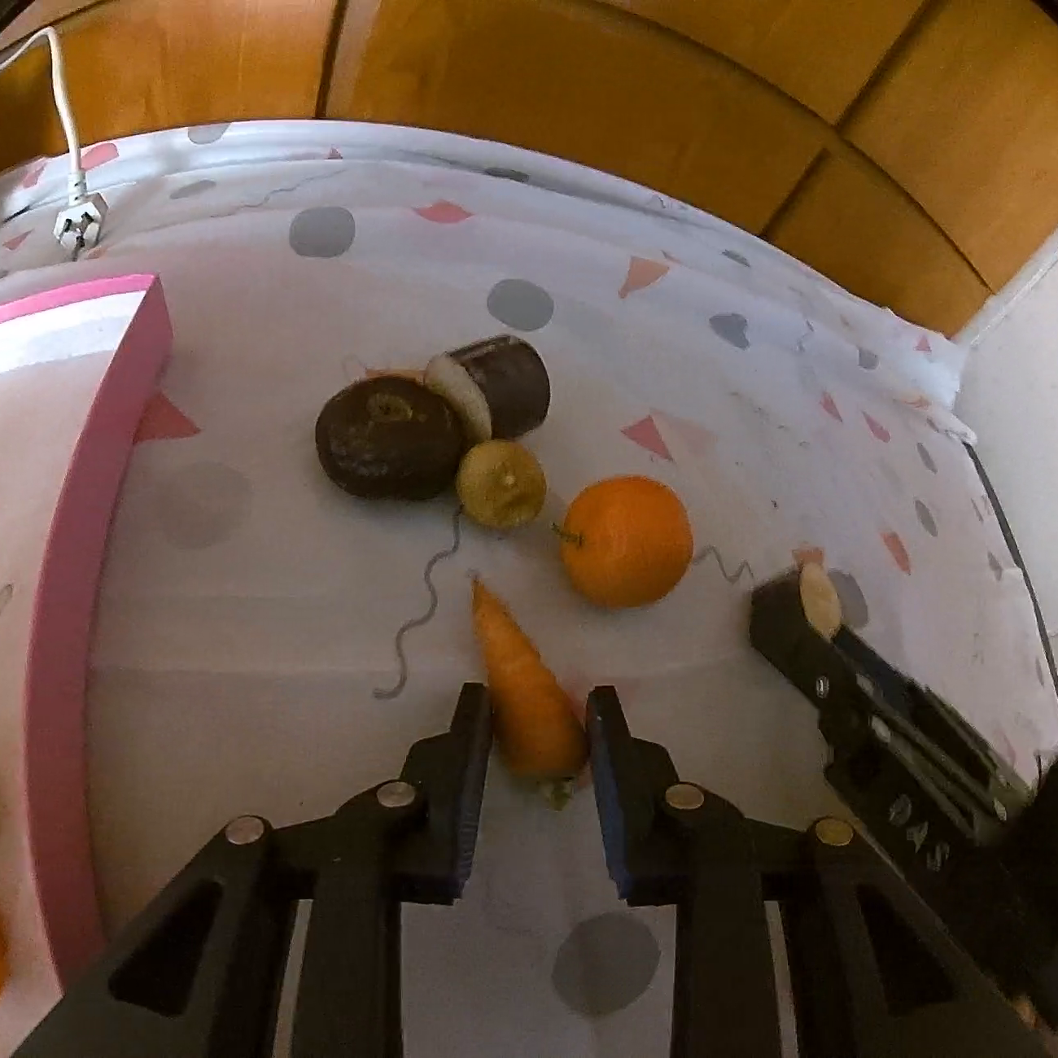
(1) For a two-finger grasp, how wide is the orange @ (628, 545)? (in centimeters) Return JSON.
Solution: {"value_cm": 4}
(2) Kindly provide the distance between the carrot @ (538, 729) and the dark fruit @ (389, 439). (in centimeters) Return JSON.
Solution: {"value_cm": 8}
